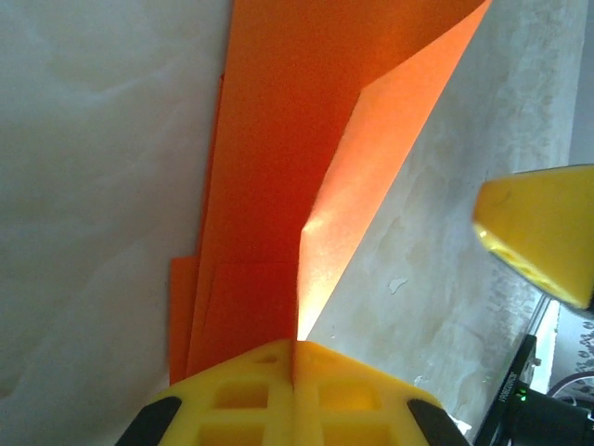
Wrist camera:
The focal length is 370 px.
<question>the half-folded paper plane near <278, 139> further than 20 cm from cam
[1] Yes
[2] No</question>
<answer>2</answer>
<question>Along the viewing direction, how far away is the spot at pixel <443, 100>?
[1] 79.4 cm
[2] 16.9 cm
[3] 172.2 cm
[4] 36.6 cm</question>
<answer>2</answer>
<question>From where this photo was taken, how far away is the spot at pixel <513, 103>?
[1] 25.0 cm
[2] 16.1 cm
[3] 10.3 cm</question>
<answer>1</answer>
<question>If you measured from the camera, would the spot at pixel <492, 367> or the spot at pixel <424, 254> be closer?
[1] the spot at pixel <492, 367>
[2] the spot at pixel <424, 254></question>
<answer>2</answer>
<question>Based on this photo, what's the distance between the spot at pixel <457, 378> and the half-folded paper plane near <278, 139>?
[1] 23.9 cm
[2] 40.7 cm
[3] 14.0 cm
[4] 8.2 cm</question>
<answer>1</answer>
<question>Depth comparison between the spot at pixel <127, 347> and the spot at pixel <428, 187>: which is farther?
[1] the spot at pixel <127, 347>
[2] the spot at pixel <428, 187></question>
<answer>2</answer>
